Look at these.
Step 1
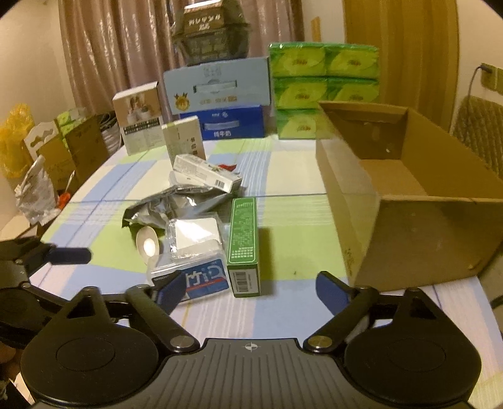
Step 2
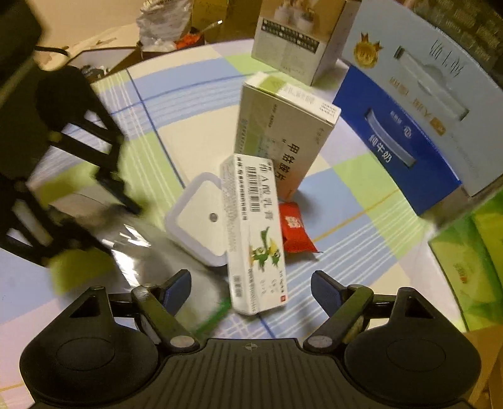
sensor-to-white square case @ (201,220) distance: 18.5 cm
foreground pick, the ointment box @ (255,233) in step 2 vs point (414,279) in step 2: the ointment box @ (255,233) in step 2
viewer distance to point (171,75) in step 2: 32.7 cm
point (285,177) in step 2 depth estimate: 21.6 cm
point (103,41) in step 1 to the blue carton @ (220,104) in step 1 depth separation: 55.8 cm
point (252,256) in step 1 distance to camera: 22.9 cm
